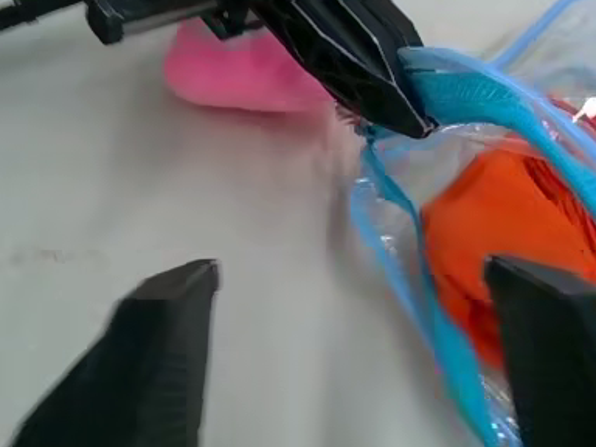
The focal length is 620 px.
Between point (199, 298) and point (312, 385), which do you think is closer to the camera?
point (199, 298)

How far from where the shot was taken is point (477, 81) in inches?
6.26

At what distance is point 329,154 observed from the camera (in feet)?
0.920

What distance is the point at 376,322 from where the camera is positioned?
8.83 inches

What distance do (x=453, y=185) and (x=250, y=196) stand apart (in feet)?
0.299

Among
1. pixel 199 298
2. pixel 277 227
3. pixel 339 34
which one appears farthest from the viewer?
pixel 277 227

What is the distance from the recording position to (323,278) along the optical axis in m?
0.238

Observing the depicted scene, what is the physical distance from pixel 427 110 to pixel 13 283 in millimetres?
175

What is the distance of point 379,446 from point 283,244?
3.48 inches

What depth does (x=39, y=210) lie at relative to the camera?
27.2cm

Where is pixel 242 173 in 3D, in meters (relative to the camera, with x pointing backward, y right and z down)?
(-0.277, -0.024, -0.023)

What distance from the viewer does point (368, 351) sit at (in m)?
0.218

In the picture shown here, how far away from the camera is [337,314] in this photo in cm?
22.8

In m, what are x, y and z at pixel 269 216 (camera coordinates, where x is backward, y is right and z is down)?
(-0.260, -0.012, -0.003)

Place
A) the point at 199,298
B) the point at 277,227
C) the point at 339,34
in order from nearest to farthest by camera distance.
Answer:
the point at 199,298
the point at 339,34
the point at 277,227

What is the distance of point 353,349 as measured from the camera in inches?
8.61

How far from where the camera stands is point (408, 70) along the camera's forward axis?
17.7cm

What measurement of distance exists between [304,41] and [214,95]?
0.094 metres

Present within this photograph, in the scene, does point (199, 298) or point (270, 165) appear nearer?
point (199, 298)

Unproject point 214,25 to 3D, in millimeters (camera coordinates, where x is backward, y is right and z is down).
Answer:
(-214, -28, -68)

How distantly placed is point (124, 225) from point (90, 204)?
22mm

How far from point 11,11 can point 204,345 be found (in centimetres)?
26.9
